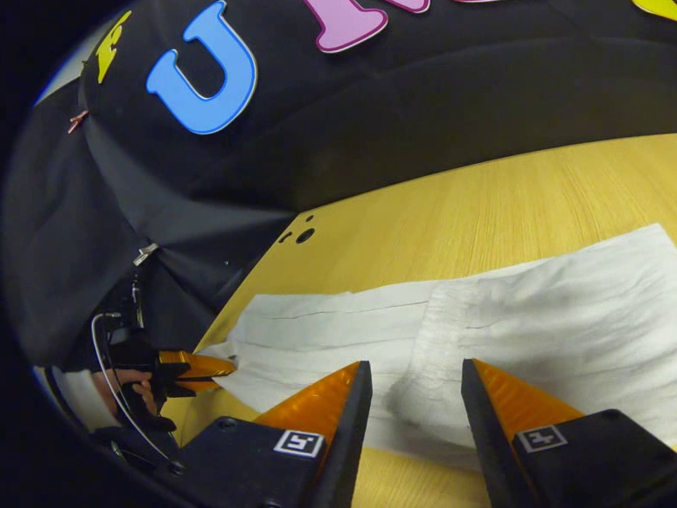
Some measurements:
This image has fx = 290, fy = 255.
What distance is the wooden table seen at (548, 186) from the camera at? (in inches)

12.1

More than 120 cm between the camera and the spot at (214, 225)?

no

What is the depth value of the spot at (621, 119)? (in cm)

23.6

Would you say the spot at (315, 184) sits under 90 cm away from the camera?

yes

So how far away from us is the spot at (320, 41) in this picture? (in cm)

31.8

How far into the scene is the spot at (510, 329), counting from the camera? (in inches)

7.3

